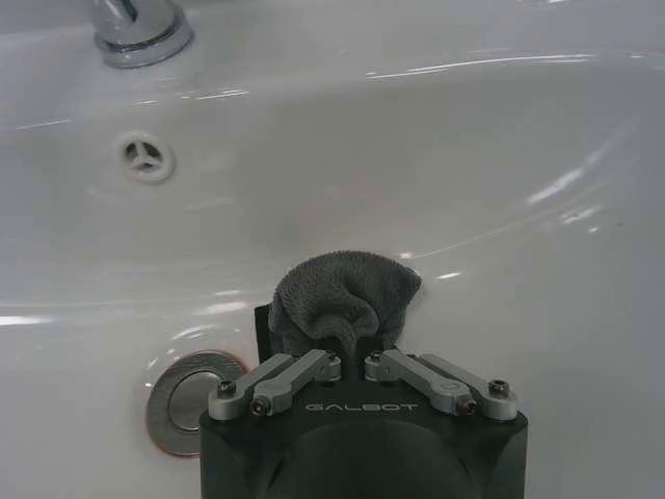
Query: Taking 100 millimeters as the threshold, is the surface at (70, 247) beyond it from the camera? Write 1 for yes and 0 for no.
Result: 1
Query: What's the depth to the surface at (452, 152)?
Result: 221 millimeters
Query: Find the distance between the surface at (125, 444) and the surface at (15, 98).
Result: 200 millimeters
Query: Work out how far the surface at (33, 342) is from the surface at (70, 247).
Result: 74 millimeters
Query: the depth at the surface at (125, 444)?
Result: 233 millimeters
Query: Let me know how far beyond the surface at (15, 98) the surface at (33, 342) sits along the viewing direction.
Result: 54 millimeters
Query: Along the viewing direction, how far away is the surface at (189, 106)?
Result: 206 millimeters
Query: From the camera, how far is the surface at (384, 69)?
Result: 205 millimeters
